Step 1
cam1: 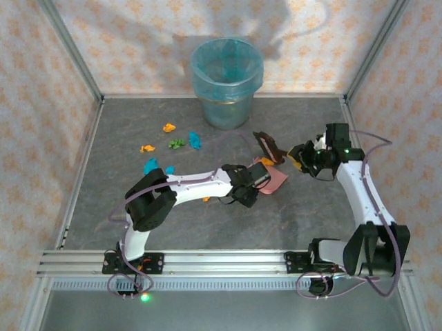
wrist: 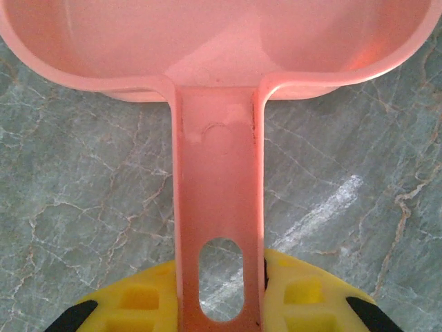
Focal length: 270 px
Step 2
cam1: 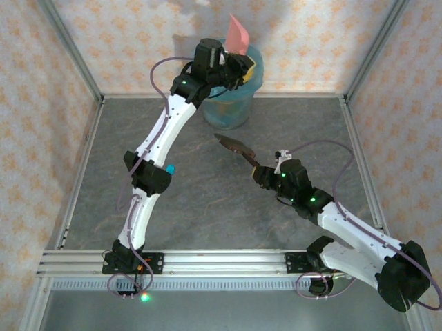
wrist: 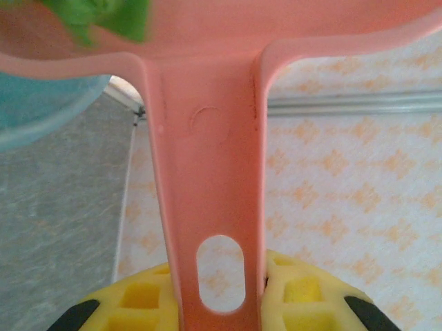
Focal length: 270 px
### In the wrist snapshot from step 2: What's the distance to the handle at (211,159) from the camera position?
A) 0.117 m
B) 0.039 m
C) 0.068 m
C

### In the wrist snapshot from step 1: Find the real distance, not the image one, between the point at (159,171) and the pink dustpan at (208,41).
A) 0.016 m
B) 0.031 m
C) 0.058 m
C

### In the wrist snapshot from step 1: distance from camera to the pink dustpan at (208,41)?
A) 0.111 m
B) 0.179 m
A

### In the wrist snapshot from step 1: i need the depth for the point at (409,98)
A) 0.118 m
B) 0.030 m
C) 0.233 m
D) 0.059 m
A

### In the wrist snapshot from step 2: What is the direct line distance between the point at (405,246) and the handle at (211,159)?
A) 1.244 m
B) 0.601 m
B

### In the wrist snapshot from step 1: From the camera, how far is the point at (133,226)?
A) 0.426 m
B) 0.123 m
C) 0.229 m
B

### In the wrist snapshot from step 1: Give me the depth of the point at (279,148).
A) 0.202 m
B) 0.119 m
B

